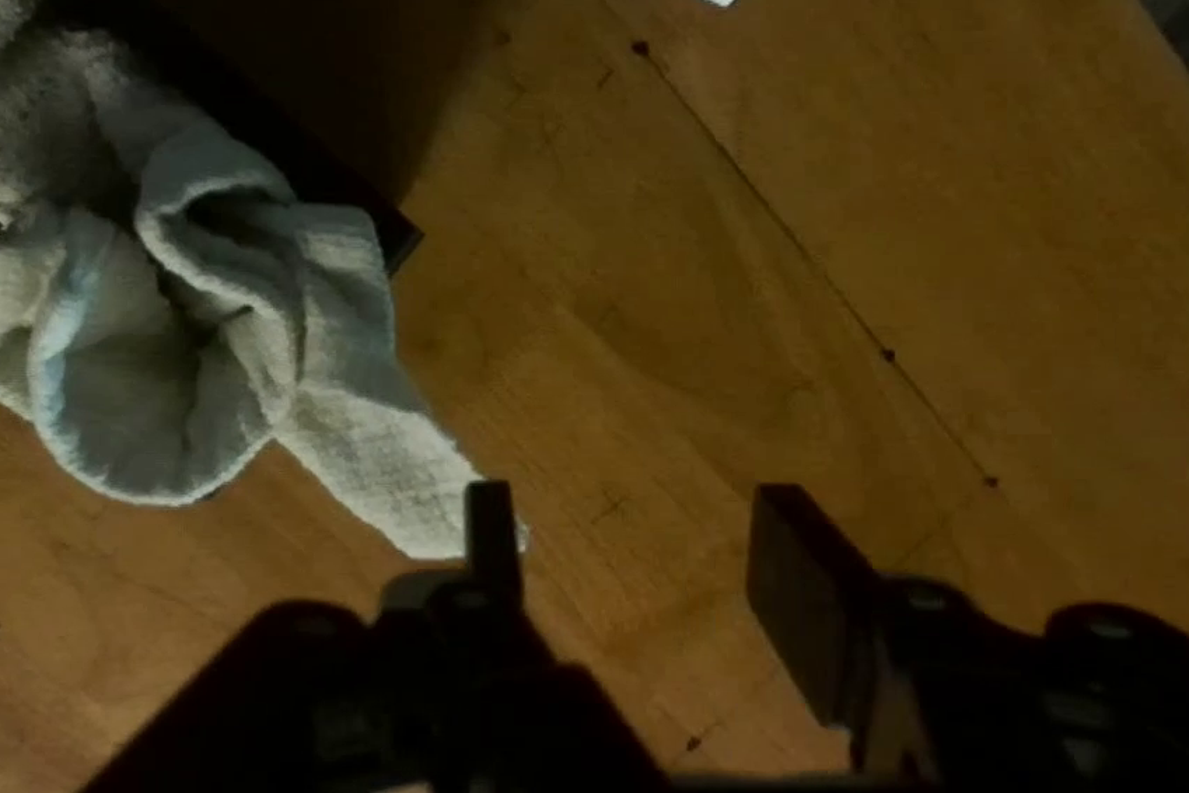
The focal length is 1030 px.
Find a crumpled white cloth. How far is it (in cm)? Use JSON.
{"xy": [153, 359], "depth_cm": 23.0}
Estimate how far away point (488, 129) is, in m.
0.35
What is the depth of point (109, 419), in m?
0.21
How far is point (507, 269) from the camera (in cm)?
36.0
